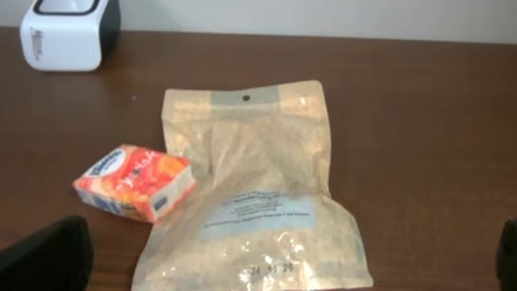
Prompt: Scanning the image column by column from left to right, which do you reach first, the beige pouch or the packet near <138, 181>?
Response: the packet

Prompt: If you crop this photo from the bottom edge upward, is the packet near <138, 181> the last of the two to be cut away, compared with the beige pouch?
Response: yes

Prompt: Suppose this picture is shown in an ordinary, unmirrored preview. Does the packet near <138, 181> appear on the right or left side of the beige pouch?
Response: left

